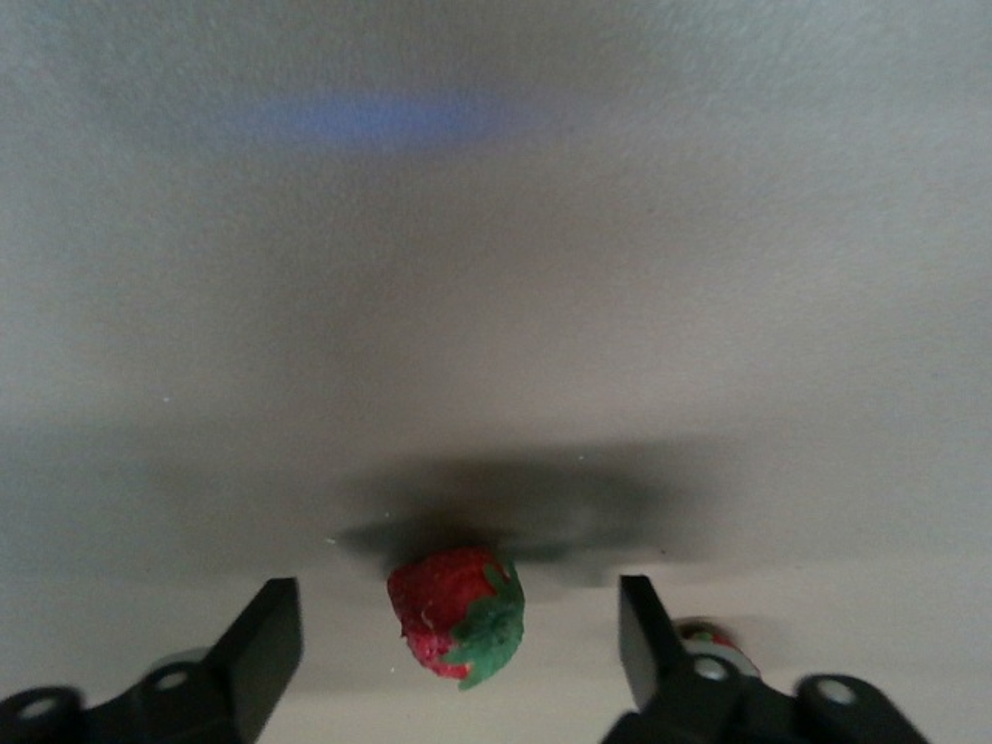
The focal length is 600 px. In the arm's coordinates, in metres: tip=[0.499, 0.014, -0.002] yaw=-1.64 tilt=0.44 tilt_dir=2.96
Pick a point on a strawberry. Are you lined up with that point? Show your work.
Strawberry: pixel (456, 597)
Going straight down, the gripper lands at: (460, 592)
Offset right in the image ~ 0.001 m
Offset up in the image ~ 0.015 m
Image right, in the arm's axes = (cos(yaw), sin(yaw)) = (cos(-1.64), sin(-1.64)) = (-0.069, -0.998)
Image up, in the arm's axes = (-sin(yaw), cos(yaw)) = (0.998, -0.069)
Move = offset right * image right + offset up * image up = 0.001 * (-0.069, -0.998) + 0.015 * (0.998, -0.069) = (0.015, -0.002) m
Target = tip + move = (0.499, 0.014) + (0.015, -0.002) = (0.514, 0.012) m
Length of the move = sqrt(0.015**2 + (-0.002)**2) = 0.015 m
Lined up (within 0.02 m)? 0.015 < 0.02, so yes
